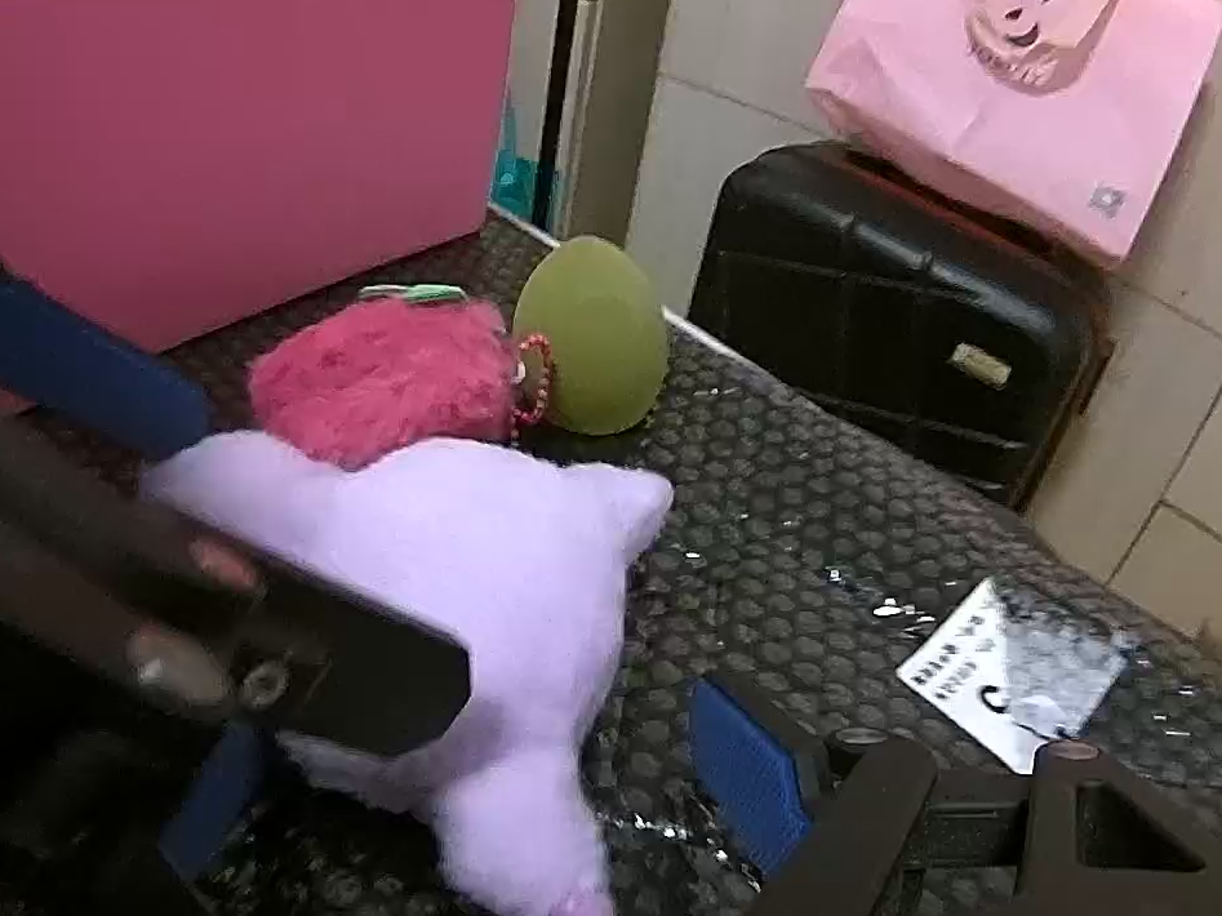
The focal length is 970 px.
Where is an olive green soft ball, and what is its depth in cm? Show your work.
Position in the image: (587, 294)
Edge pixels: (558, 248), (630, 426)
Apparent span = sqrt((630 - 558)^2 + (426 - 248)^2) = 192 px
Real span: about 4.7 cm
Depth = focal length * real span / apparent span = 970 * 4.7 / 192 = 23.7 cm
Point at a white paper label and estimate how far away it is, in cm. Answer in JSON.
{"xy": [1009, 697], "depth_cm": 17.9}
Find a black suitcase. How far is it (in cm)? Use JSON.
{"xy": [916, 319], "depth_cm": 71.0}
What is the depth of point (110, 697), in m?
0.063
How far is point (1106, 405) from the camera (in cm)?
82.7
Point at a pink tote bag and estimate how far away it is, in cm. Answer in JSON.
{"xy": [1003, 50], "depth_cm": 64.9}
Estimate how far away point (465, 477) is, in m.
0.165
